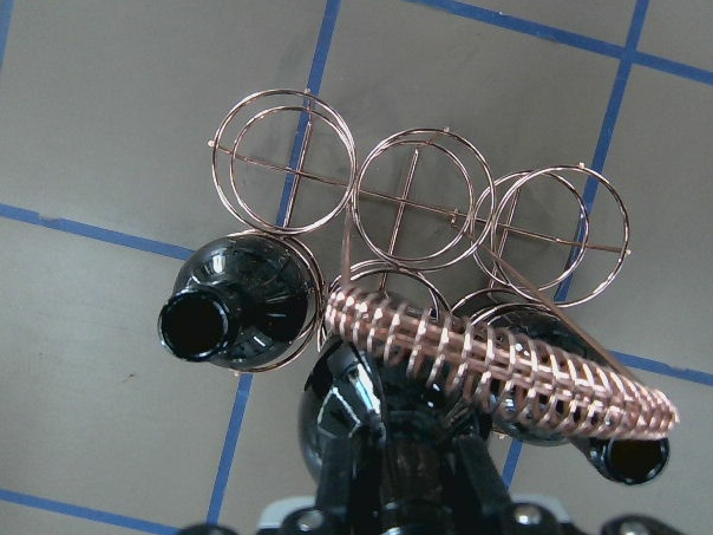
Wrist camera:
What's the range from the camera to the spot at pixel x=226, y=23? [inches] ~17 inches
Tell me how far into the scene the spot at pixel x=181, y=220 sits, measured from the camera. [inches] ~17 inches
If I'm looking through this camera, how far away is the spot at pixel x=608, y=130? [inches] ~17 inches
